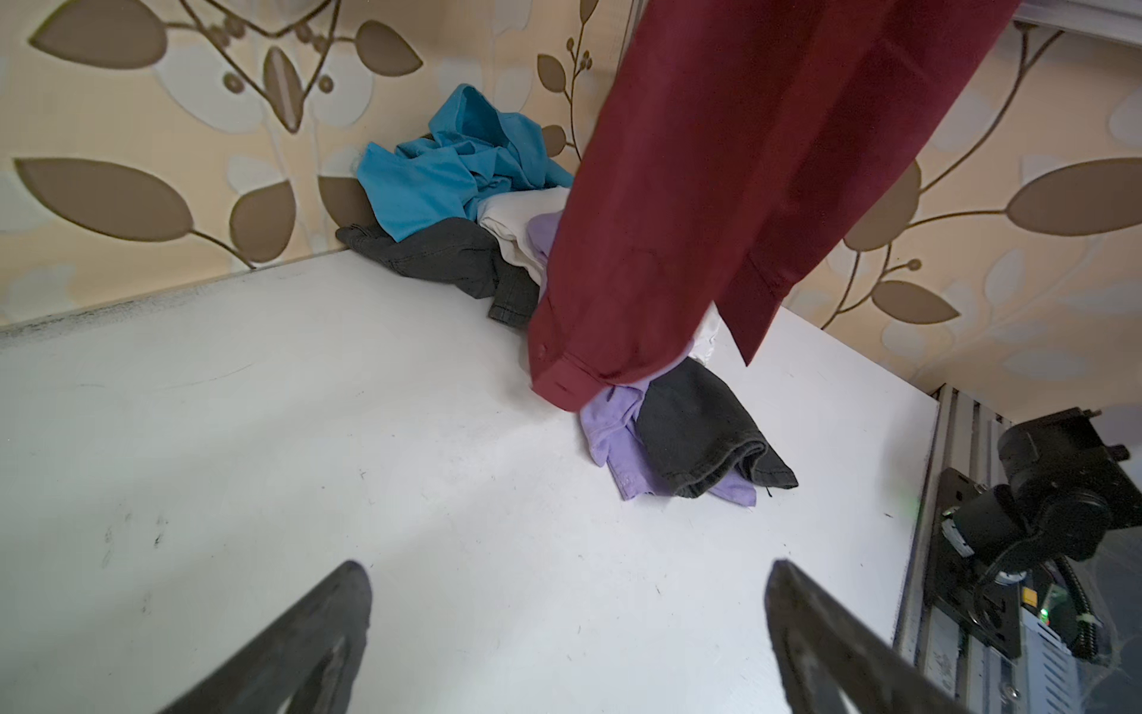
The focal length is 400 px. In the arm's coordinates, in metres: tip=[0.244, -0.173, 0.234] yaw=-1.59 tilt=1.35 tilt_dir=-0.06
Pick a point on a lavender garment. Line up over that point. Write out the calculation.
Lavender garment: pixel (608, 426)
Spot straight below the gripper: below the image
Error right in the image ≈ 0.080 m
Error up in the image ≈ 0.223 m
Image right, in the arm's axes = (cos(yaw), sin(yaw)) = (cos(-1.59), sin(-1.59)) = (-0.019, -1.000)
Image up, in the arm's axes = (-sin(yaw), cos(yaw)) = (1.000, -0.019)
Move = error right × image right + error up × image up = 0.080 × (-0.019, -1.000) + 0.223 × (1.000, -0.019) = (0.221, -0.084) m
Target = tip + move = (0.244, -0.173) + (0.221, -0.084) = (0.465, -0.257) m
Length of the move = √(0.221² + (-0.084)²) = 0.236 m
Lined up before moving (within 0.02 m)? 0.236 ≥ 0.02, so no
